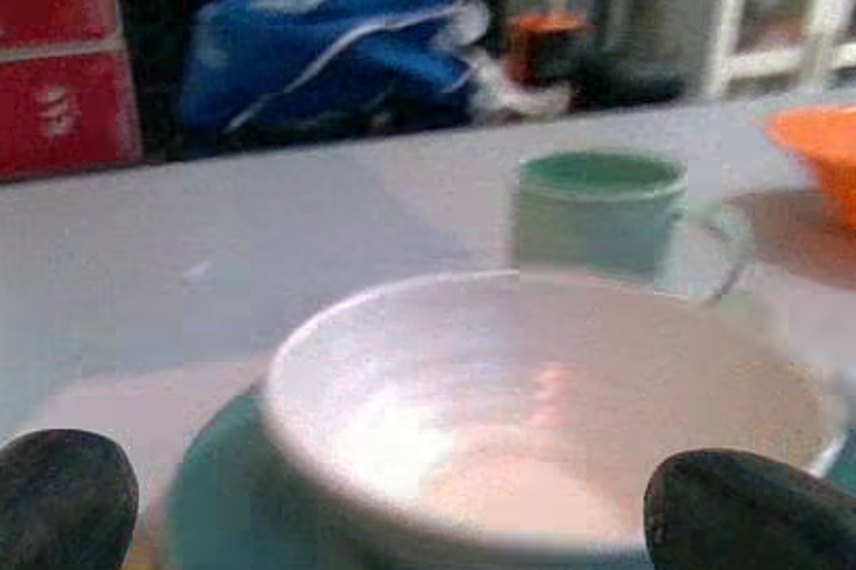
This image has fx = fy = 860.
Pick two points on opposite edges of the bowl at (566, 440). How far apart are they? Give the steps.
Physical span ≈ 14.4 cm
Endpoints: (272, 440), (842, 440)
Span in the image = 842 − 272 = 570 px
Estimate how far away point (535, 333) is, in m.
0.306
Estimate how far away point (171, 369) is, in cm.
42.4
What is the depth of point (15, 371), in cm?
43.4
